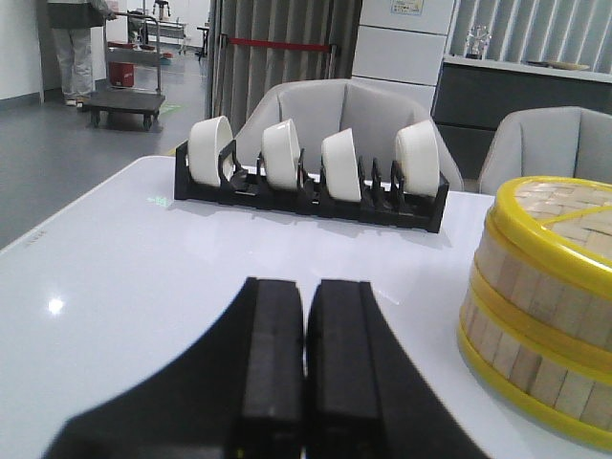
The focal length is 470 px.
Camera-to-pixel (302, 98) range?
103.2 cm

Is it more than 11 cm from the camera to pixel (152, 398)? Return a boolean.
False

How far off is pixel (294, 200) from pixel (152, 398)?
63.3 cm

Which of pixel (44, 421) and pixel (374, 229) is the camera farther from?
Pixel (374, 229)

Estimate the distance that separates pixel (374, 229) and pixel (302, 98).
45.1 cm

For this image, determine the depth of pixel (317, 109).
104.1 cm

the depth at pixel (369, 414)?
7.3 cm

